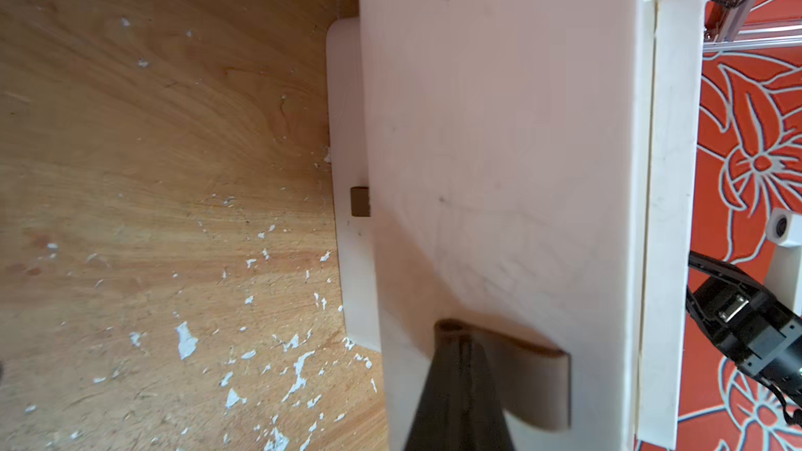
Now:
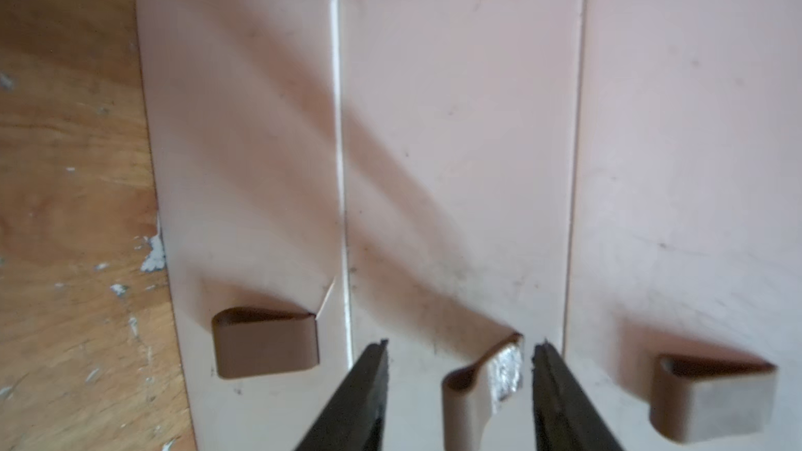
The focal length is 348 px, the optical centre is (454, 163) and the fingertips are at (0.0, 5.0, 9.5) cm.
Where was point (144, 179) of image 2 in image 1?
[325, 118]
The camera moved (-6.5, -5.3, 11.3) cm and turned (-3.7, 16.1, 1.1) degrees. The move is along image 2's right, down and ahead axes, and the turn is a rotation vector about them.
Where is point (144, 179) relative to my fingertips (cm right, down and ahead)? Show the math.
Same point in image 1: (325, 118)
Lens distortion: small, but non-square pixels can throw off triangulation
Estimated depth ≈ 12.6 cm
Right of the camera = (x − centre x) × depth / focal length = (144 − 454) × 12.6 / 348 = -11.2 cm
Down from the camera = (y − centre y) × depth / focal length = (179 − 163) × 12.6 / 348 = 0.6 cm
From the fingertips = (right, down, depth) − fingertips = (-11.2, 0.6, 12.6) − (0.0, 5.0, 9.5) = (-11.2, -4.4, 3.1) cm
Between the fingers? no
